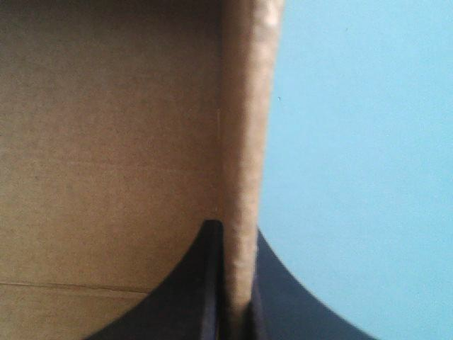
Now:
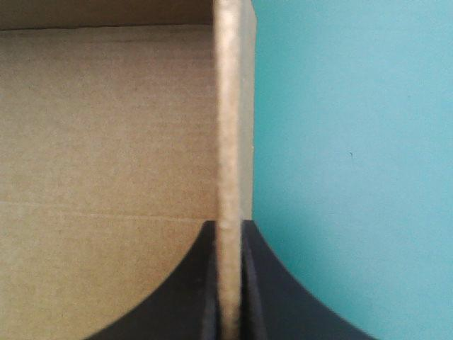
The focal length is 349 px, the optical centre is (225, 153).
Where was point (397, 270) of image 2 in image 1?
[335, 257]
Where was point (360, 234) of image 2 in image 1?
[288, 212]
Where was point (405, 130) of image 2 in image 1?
[334, 78]
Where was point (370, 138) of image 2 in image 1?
[294, 86]
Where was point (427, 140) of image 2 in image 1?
[360, 91]
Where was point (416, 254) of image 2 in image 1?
[356, 234]
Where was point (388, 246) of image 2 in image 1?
[323, 227]
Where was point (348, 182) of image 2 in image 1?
[270, 143]
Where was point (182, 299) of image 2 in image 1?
on the gripper
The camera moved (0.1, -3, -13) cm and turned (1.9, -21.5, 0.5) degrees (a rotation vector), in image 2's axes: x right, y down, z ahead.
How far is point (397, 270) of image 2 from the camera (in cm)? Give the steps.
In image 1: (335, 257)
Lens distortion: small
With the camera's turn undone = (335, 257) rotated by (-1.9, 21.5, -0.5) degrees = (512, 294)
Parallax in x = 512 − 397 = 115 px
Pixels from centre = 512 − 225 = 287 px
Depth = (focal length × move right − pixels from centre × move ahead) ÷ parallax = (349 × 0.1 − 287 × (-13)) ÷ 115 = (34.9 − (-3731)) ÷ 115 = 3765.9 ÷ 115 = 32.7 cm
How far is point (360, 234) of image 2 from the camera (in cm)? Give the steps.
In image 1: (288, 212)
Lens distortion: small
With the camera's turn undone = (288, 212) rotated by (-1.9, 21.5, -0.5) degrees = (443, 233)
Parallax in x = 443 − 360 = 83 px
Pixels from centre = 443 − 225 = 218 px
Depth = (focal length × move right − pixels from centre × move ahead) ÷ parallax = (349 × 0.1 − 218 × (-13)) ÷ 83 = (34.9 − (-2834)) ÷ 83 = 2868.9 ÷ 83 = 34.6 cm
